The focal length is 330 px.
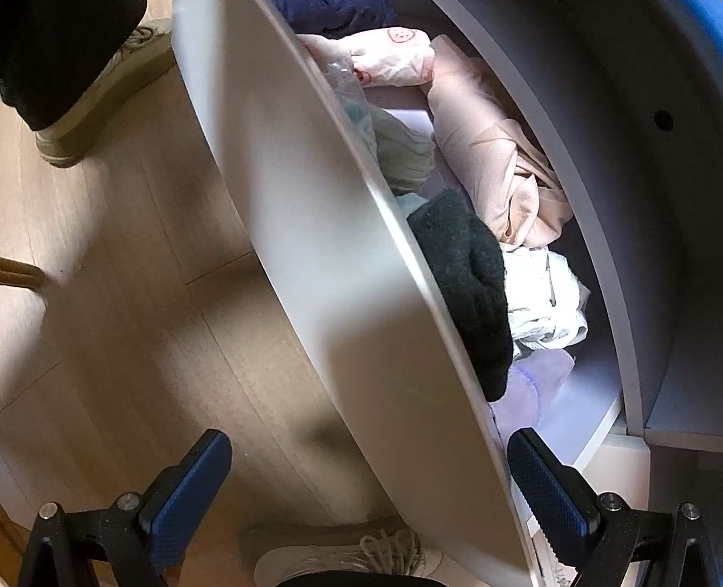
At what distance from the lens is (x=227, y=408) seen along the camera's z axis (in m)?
0.305

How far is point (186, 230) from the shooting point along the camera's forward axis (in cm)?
31.0

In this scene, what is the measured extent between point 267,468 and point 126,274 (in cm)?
25.9

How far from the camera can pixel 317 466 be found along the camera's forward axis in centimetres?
33.3

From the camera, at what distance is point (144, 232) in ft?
0.955

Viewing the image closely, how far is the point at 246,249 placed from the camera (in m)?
0.336

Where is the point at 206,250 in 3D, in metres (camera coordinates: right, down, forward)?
(-0.161, -0.048, 0.317)

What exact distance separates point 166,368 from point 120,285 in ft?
0.331

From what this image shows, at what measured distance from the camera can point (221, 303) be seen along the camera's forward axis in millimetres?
317

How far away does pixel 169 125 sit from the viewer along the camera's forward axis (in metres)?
0.311

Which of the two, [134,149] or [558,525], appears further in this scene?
[134,149]

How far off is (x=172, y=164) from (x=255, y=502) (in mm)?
393

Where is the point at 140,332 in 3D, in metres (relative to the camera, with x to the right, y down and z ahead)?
(-0.225, 0.032, 0.279)

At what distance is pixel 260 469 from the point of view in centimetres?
30.9

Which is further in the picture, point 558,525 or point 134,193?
point 134,193

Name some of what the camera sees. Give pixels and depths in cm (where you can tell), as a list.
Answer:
- peach garment (499, 174)
- white cloth (547, 303)
- wooden floor (102, 281): 26.8 cm

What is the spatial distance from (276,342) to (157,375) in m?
0.133

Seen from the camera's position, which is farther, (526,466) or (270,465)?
(270,465)
